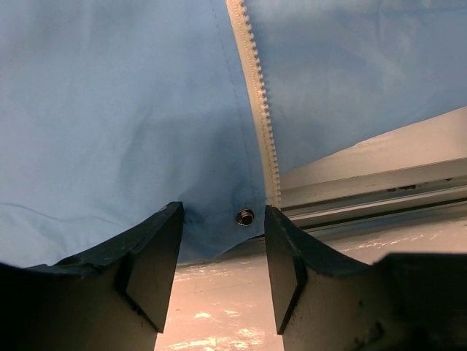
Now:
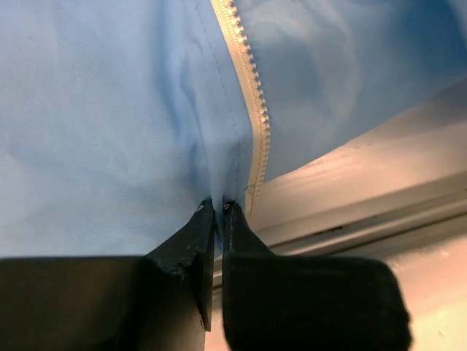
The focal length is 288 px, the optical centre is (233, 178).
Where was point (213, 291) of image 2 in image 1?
on the gripper
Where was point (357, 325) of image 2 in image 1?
on the gripper
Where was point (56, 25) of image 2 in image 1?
out of view
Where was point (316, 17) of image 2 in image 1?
out of view
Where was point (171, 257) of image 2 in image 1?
on the gripper
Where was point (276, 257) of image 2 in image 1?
on the gripper
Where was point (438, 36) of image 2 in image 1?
out of view
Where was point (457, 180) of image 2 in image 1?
out of view
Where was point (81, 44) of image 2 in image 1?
out of view
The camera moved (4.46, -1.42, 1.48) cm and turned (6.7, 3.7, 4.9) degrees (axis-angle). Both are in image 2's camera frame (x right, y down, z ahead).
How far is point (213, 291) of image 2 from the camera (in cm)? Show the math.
Match in image 1: it moves with the camera, so can't triangulate
Depth by eye ~ 4.7 cm
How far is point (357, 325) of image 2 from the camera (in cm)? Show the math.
Match in image 1: it moves with the camera, so can't triangulate
Depth by eye ~ 2.9 cm
